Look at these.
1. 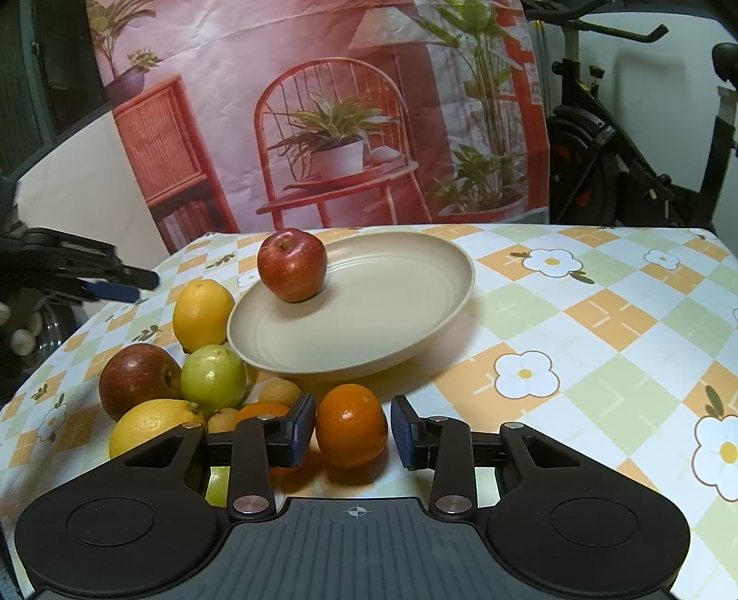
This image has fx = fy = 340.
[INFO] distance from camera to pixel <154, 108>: 63 cm
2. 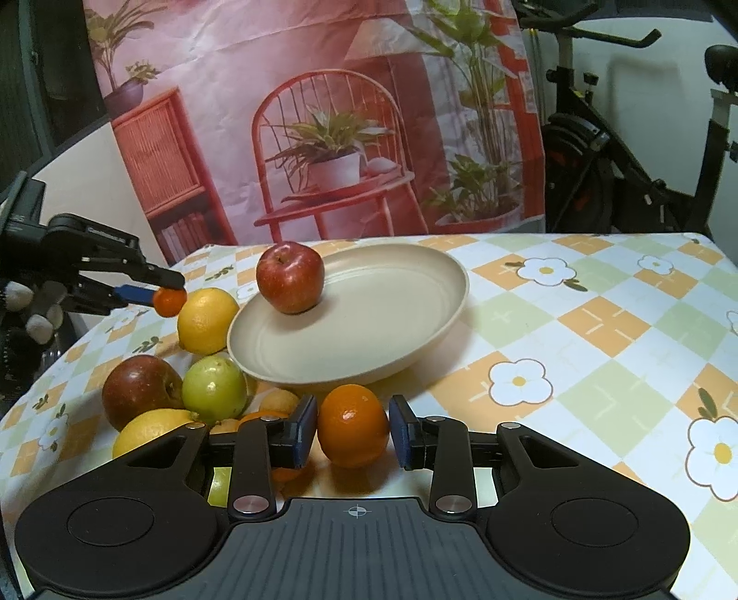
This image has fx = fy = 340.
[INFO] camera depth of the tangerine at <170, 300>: 29 cm
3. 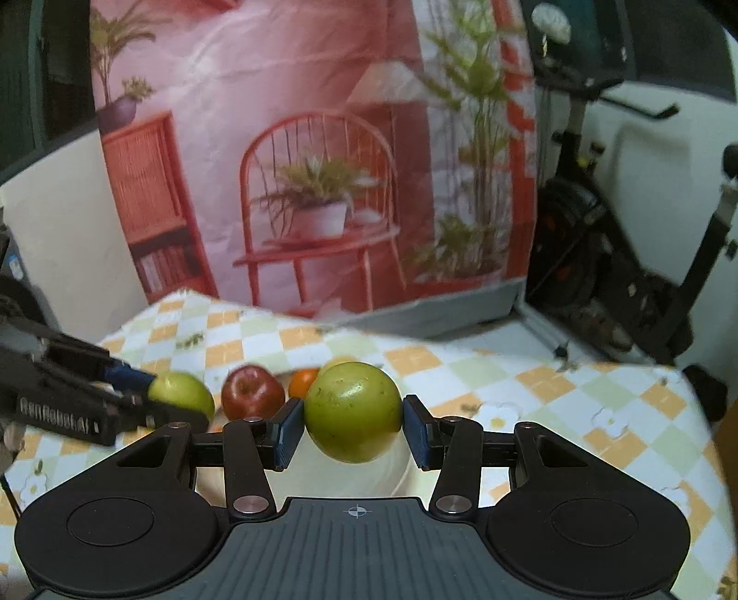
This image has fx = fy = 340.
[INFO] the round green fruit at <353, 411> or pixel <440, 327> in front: The round green fruit at <353, 411>
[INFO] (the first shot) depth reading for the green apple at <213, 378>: 20 cm
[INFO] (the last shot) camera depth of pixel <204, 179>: 74 cm
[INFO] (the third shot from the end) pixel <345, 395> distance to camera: 14 cm
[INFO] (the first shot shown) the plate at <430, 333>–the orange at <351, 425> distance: 8 cm
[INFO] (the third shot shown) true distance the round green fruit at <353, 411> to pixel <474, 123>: 99 cm
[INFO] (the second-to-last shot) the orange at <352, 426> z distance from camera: 13 cm
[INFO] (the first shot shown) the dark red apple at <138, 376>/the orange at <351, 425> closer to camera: The orange
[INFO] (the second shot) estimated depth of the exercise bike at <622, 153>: 70 cm
